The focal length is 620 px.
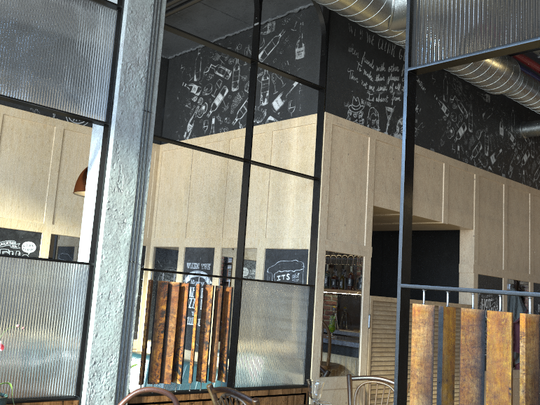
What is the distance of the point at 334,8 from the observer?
11.1 feet

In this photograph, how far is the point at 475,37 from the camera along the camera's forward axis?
6.15 feet

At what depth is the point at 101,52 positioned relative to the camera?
287cm

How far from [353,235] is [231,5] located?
1.80 meters

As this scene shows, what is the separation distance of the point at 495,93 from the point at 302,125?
4.96ft

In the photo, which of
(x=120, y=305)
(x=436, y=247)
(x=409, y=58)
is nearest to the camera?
(x=409, y=58)

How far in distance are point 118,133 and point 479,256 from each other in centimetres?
360

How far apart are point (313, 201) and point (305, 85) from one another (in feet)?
2.67

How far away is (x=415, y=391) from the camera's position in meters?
1.84

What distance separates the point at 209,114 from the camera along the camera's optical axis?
4872mm

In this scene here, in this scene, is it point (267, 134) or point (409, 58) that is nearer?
point (409, 58)

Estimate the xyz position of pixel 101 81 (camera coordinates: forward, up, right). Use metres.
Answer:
(2.87, 0.58, -0.80)

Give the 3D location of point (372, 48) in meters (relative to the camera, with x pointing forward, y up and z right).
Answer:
(4.48, 1.08, 0.71)

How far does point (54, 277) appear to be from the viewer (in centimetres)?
264

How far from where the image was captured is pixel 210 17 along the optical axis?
14.9 feet

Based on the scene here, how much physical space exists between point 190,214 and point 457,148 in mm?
2226

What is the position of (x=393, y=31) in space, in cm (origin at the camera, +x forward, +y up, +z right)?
(366, 98, 70)

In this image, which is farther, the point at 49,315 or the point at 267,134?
the point at 267,134

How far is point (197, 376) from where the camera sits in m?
3.23

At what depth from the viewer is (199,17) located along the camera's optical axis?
4.53 metres

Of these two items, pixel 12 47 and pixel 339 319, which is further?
pixel 339 319

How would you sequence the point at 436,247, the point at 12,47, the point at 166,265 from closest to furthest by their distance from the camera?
the point at 12,47 → the point at 166,265 → the point at 436,247

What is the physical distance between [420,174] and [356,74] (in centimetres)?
98
